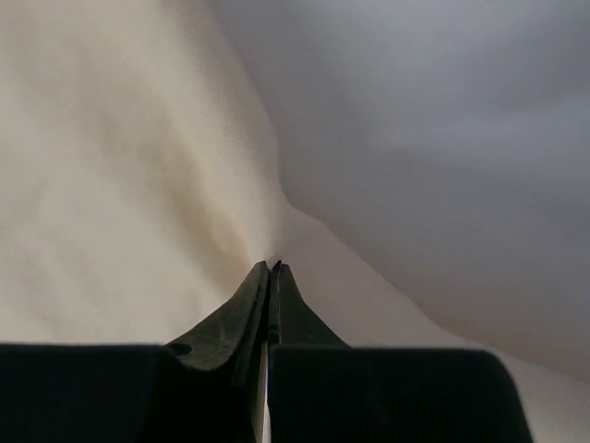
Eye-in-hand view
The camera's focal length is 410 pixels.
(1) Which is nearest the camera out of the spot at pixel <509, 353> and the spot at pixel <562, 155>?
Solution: the spot at pixel <562, 155>
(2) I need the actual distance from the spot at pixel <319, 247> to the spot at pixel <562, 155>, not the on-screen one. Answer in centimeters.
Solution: 10.8 cm
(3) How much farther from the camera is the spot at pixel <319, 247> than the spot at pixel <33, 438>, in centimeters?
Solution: 16.9 cm
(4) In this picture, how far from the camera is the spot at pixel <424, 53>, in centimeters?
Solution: 16.1 cm
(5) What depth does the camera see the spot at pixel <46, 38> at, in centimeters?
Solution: 18.6 cm
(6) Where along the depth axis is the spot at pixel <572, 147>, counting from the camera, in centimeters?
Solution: 16.5 cm
